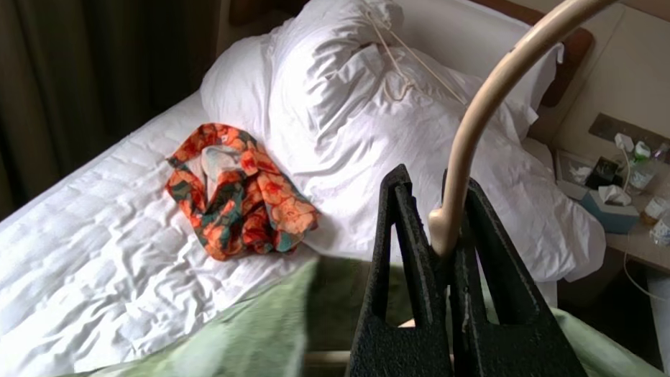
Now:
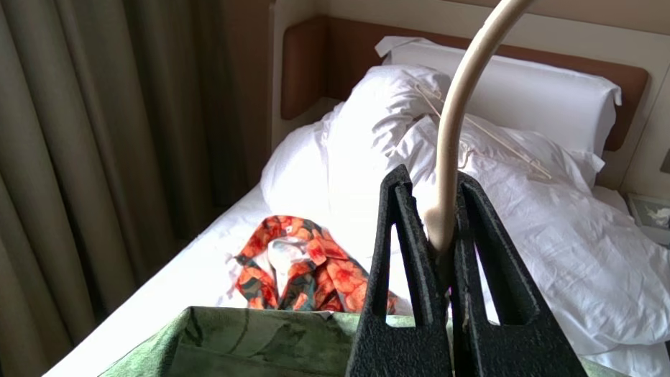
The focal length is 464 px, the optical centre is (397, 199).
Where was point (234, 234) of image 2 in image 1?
[168, 137]
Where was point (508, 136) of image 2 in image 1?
[451, 77]
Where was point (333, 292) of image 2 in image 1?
[260, 202]
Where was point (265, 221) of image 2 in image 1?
[201, 128]
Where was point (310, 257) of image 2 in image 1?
[242, 167]
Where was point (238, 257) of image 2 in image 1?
[170, 160]
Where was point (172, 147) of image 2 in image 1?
[108, 37]
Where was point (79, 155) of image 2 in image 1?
out of view
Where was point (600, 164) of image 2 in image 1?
[534, 117]
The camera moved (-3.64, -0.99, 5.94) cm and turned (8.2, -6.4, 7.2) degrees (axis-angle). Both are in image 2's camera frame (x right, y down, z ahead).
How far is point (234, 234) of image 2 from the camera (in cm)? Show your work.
Match in image 1: (168, 137)
Lens distortion: small
Without the rotation = (168, 137) rotated by (-8.2, 6.4, -7.2) degrees = (229, 229)
Shift in x = 229 - 234 = -5 px, too small to triangulate
Depth ≈ 123.8 cm
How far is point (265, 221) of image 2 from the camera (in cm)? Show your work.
Match in image 1: (201, 128)
Lens distortion: small
Without the rotation = (201, 128) rotated by (-8.2, 6.4, -7.2) degrees = (258, 217)
Shift in x = 258 - 265 = -7 px, too small to triangulate
Depth ≈ 119.0 cm
